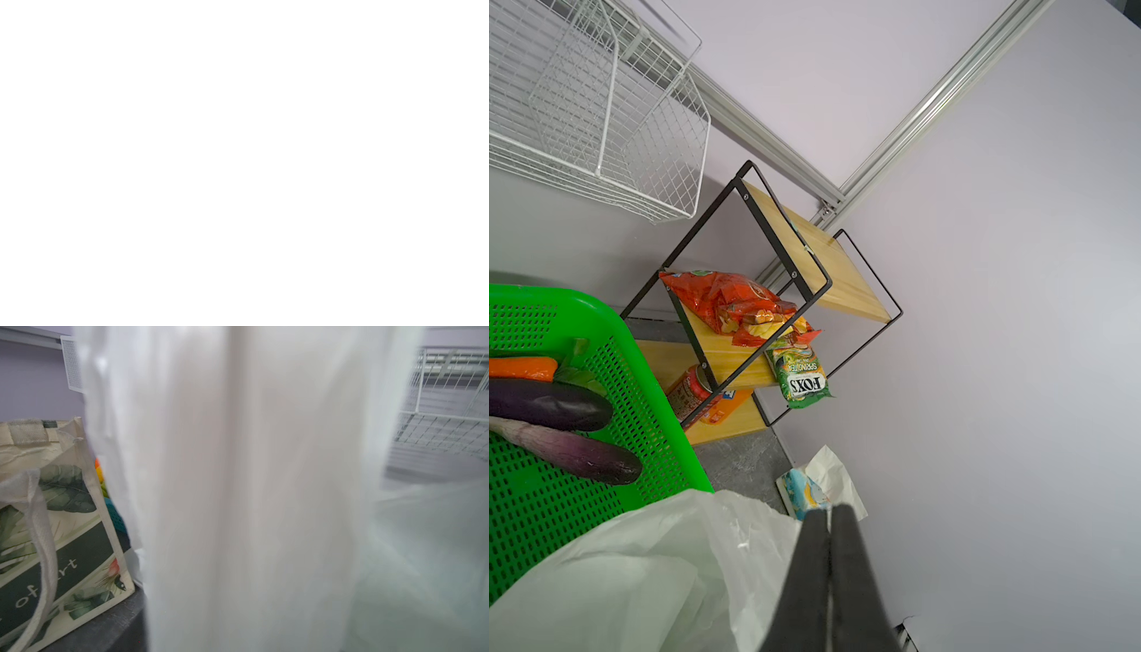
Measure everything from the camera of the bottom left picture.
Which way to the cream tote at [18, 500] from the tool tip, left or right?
Left.

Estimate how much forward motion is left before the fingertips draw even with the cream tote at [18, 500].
Roughly 7.7cm.

